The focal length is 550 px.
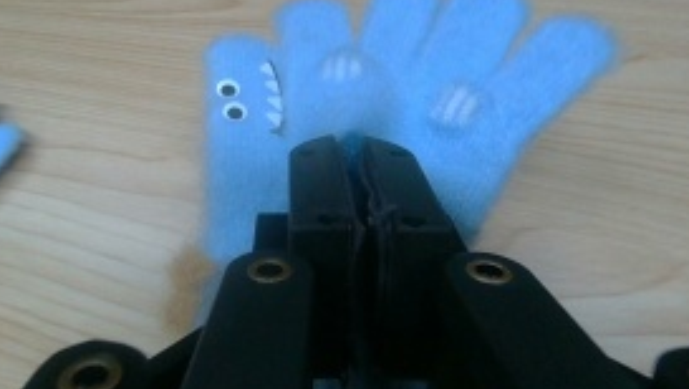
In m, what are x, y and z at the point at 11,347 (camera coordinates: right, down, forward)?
(-0.106, 0.049, 0.167)

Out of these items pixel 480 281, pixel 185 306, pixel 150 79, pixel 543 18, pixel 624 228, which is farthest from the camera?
pixel 543 18

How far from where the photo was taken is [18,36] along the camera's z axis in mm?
240

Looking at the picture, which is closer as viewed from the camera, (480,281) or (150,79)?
(480,281)

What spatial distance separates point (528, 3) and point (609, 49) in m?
0.042

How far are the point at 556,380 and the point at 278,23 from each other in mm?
218

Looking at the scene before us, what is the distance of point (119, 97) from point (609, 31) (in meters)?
0.218

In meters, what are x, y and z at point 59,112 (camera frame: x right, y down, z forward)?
(-0.119, -0.034, 0.217)

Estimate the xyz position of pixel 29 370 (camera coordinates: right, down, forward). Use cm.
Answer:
(-9.8, 5.5, 16.4)

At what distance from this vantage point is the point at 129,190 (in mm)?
199

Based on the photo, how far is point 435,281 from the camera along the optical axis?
7.9cm

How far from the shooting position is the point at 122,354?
59 mm

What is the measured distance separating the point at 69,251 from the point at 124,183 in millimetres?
32

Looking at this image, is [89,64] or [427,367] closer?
[427,367]

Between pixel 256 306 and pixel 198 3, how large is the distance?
22.5cm

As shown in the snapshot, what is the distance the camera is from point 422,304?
80 mm

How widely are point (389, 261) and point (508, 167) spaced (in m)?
0.141

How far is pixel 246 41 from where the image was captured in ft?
0.781

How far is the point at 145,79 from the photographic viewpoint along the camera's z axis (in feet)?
0.749

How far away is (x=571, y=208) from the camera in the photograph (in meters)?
0.203

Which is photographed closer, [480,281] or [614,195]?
[480,281]

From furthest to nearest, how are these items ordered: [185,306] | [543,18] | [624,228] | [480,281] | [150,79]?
[543,18] > [150,79] > [624,228] > [185,306] > [480,281]

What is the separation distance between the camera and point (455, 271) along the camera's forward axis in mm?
74
